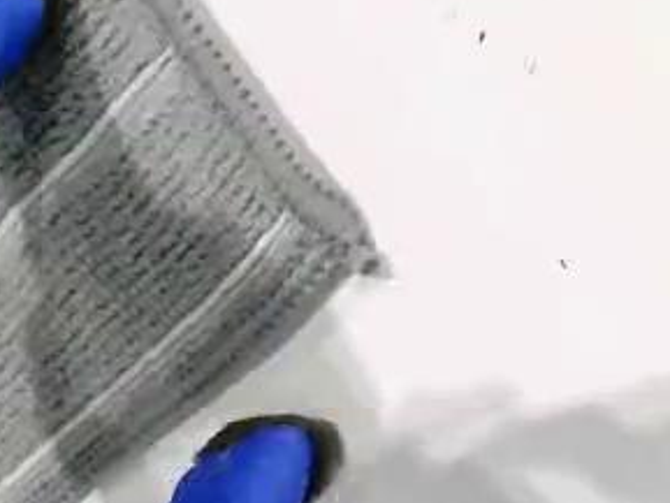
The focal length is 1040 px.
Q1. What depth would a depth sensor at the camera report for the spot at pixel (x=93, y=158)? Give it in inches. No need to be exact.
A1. 6 in

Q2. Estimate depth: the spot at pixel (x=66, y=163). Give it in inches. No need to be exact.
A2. 6 in

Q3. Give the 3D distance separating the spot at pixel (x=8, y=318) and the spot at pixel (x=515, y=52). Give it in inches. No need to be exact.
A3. 3 in

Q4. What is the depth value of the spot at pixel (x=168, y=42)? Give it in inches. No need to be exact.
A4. 5 in

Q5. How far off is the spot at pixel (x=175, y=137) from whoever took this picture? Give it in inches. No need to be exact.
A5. 5 in

